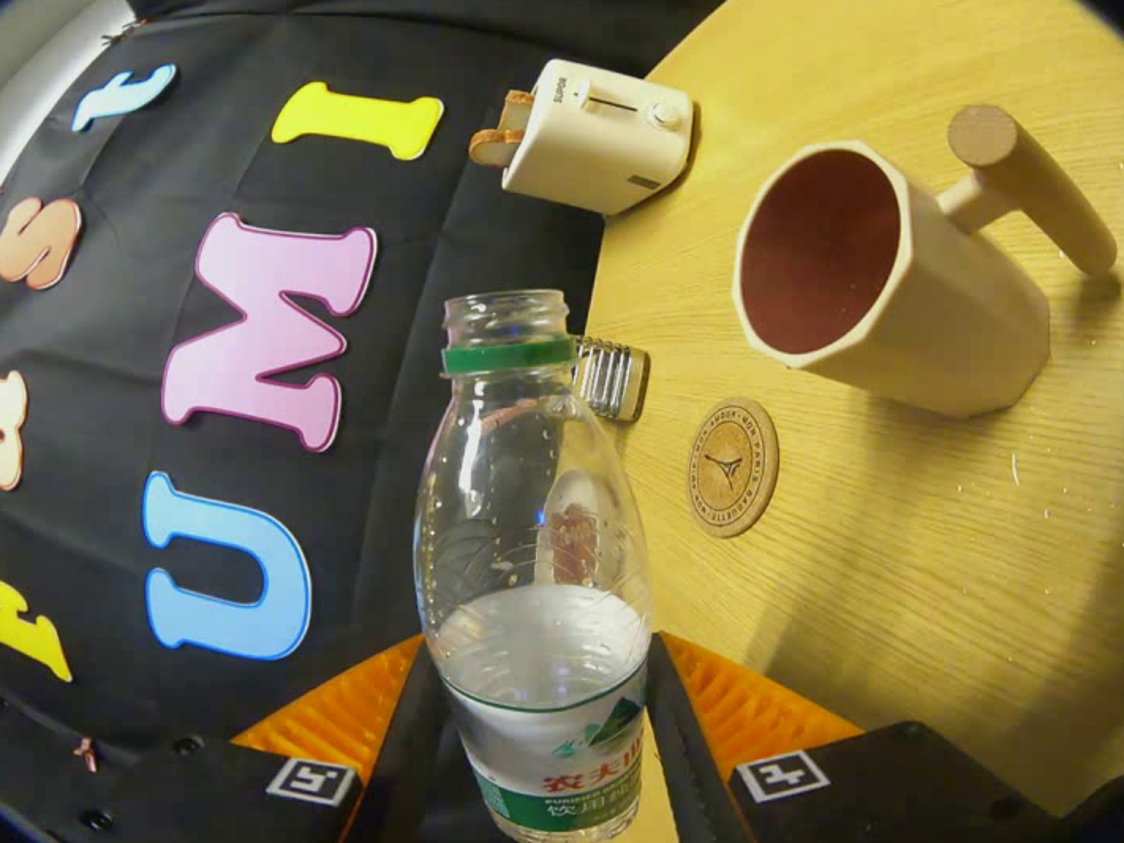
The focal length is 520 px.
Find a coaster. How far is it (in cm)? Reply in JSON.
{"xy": [732, 454], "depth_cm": 29.5}
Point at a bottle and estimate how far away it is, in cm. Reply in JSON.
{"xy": [528, 533], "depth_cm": 10.6}
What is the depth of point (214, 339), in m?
0.610
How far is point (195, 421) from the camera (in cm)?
60.6
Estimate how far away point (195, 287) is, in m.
0.606
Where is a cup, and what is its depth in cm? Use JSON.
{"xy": [887, 301], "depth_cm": 9.8}
